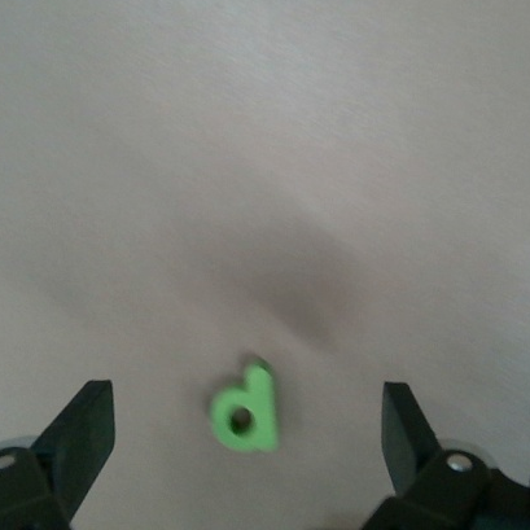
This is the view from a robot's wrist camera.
How far apart sideways are the gripper tips and the small green letter, and in what direction? Report lengths in m.
left by 0.003
Along the approach direction, how far must the gripper still advance to reach the small green letter? Report lengths in m. Number only.
0.032
